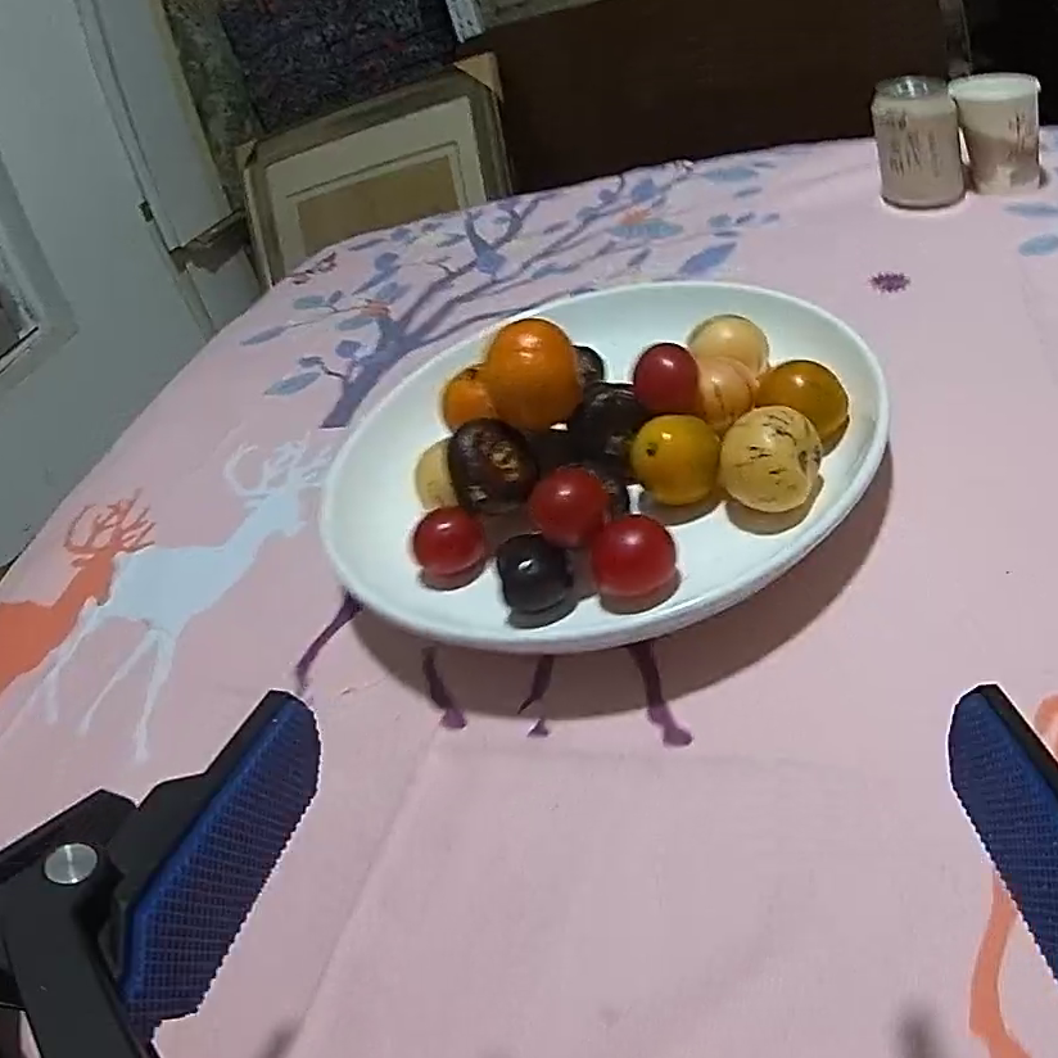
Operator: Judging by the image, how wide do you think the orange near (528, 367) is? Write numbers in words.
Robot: four centimetres
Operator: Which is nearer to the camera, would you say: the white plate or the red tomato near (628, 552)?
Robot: the red tomato
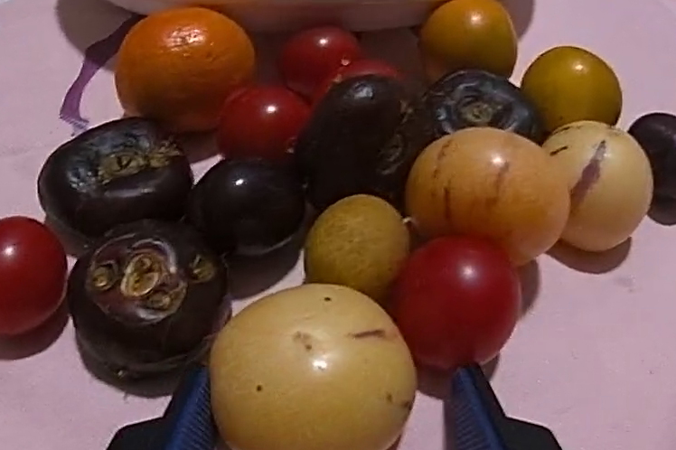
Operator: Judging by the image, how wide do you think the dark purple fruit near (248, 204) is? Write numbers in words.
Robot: three centimetres
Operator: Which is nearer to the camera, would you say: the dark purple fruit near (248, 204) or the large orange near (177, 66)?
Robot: the dark purple fruit
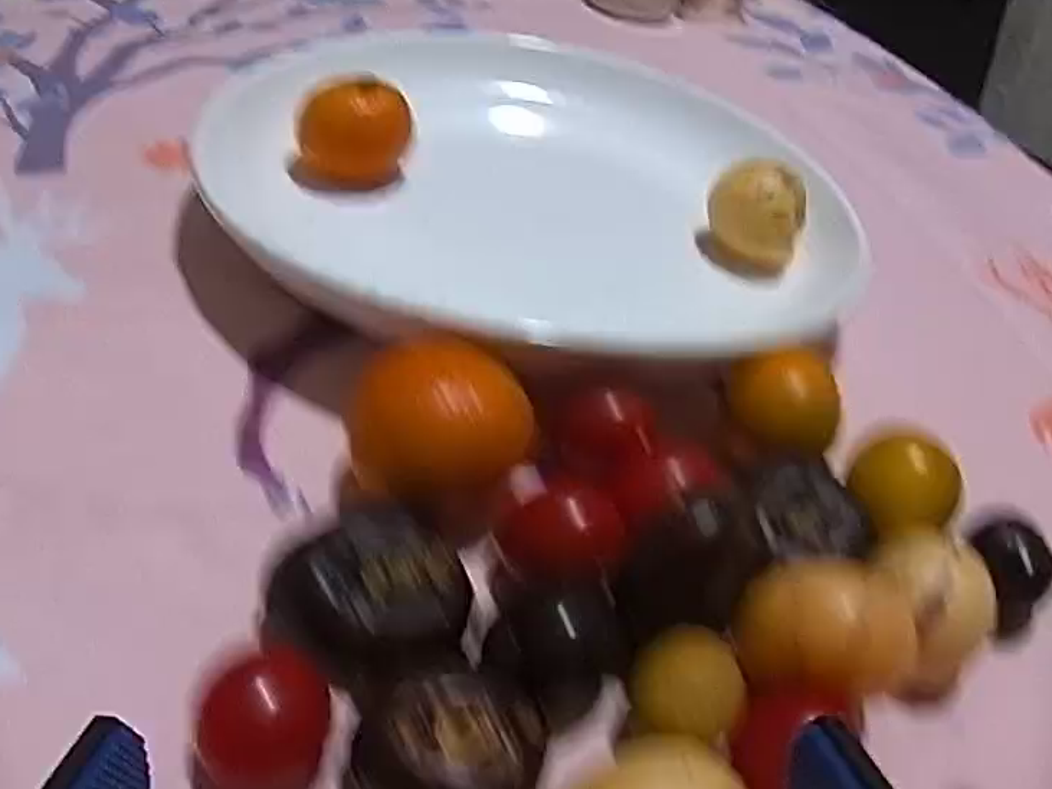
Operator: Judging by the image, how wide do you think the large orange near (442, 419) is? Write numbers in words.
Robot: five centimetres
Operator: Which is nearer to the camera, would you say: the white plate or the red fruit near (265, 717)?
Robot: the red fruit
